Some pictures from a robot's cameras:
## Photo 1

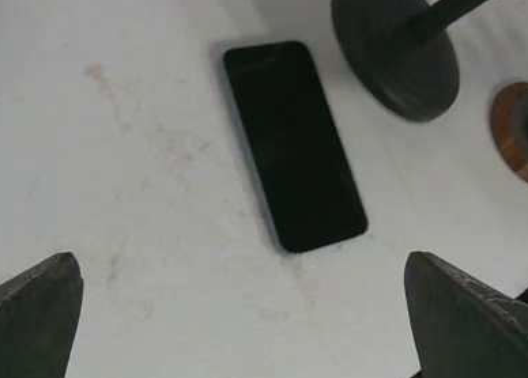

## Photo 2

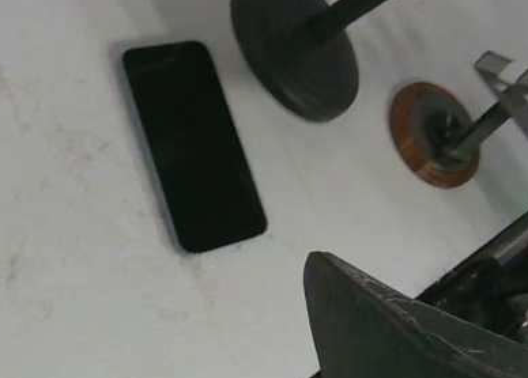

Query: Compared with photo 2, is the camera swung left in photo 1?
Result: yes
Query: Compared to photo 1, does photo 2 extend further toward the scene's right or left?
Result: right
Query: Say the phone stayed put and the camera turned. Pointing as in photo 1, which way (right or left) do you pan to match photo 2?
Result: right
